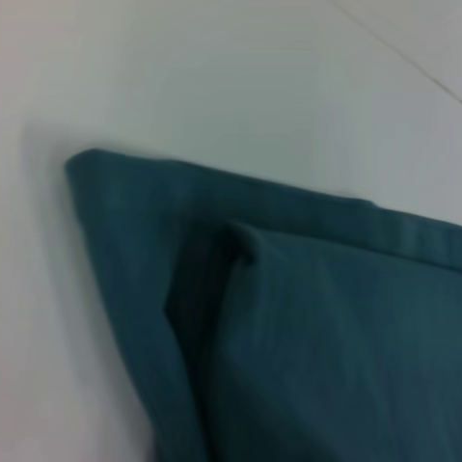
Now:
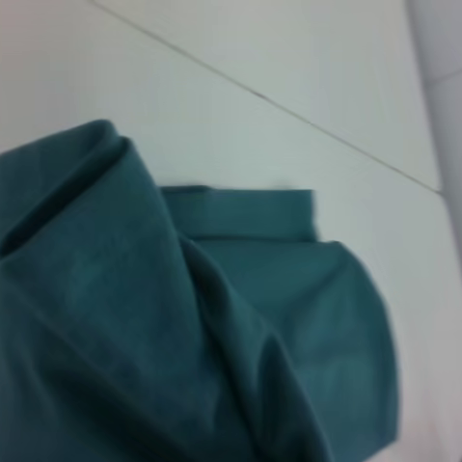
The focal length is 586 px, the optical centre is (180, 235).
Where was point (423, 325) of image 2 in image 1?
out of view
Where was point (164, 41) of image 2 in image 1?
[459, 96]
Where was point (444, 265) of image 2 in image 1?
out of view
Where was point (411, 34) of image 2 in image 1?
out of view
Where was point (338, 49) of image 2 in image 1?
out of view
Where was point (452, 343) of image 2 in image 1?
out of view
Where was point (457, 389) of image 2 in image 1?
out of view
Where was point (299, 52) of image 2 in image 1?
out of view
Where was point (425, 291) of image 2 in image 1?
out of view
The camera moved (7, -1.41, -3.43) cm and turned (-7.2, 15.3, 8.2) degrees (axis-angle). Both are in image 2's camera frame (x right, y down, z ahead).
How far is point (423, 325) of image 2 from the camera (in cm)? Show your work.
Match in image 1: out of view, so can't triangulate
Depth ≈ 68.0 cm
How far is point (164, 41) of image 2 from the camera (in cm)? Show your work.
Match in image 1: (459, 96)
Lens distortion: small
Without the rotation = (459, 96) rotated by (7.2, -15.3, -8.2) degrees = (266, 4)
Shift in x = 266 − 164 = 102 px
Pixels from centre = 266 − 180 = 86 px
Depth = (focal length × move right − pixels from centre × move ahead) / shift = (586 × 7 − 86 × (-3.43)) / 102 = (4102 − (-294.98)) / 102 = 4396.98 / 102 = 43.1 cm
